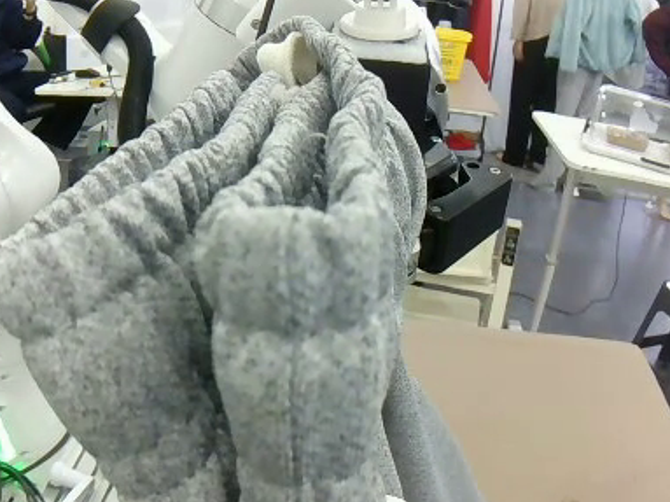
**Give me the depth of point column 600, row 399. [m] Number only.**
0.73

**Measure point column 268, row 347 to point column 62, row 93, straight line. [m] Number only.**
2.46

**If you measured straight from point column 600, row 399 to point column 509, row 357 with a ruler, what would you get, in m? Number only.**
0.13

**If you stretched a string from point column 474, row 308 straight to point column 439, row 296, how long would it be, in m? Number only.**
0.14

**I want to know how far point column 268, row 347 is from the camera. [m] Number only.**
0.07

